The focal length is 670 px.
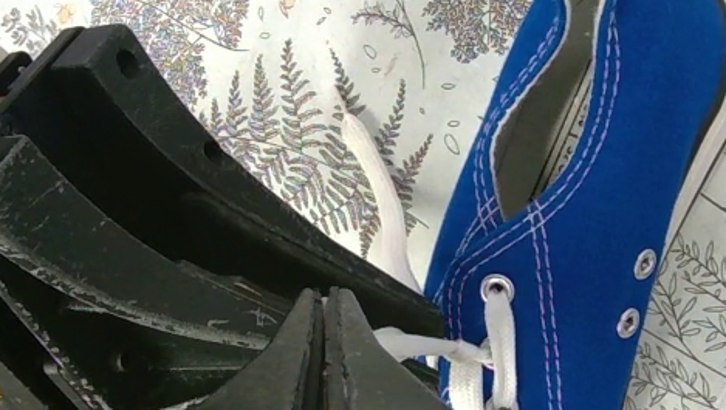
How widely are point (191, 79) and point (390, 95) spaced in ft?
0.444

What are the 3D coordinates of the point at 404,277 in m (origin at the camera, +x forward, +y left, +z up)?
(0.240, -0.015, -0.026)

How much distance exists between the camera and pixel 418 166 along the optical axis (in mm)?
277

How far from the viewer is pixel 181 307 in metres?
0.146

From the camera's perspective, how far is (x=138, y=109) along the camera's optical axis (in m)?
0.162

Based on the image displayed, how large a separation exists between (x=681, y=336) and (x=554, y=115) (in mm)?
85

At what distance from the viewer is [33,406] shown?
0.161 m

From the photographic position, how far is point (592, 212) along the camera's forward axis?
6.99 inches

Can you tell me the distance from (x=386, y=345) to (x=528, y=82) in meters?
0.082

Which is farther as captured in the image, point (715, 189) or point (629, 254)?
point (715, 189)

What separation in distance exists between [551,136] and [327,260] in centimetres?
7.5

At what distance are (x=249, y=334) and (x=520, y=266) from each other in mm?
77

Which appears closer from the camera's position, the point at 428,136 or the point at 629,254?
the point at 629,254

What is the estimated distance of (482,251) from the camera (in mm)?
188

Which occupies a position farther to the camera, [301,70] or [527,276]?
[301,70]

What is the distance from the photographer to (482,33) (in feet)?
0.865

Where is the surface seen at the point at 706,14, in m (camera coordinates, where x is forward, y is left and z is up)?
(0.180, -0.090, 0.050)

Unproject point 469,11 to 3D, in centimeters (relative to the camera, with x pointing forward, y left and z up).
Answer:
(26.7, -4.2, 7.6)

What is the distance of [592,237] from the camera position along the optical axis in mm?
179

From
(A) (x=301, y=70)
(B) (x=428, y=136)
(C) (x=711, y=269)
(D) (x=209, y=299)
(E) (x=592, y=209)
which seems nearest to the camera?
(D) (x=209, y=299)

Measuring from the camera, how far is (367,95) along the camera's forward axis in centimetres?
29.5

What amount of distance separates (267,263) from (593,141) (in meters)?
0.091

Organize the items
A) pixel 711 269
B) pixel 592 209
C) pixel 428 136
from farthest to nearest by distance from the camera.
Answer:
1. pixel 428 136
2. pixel 711 269
3. pixel 592 209
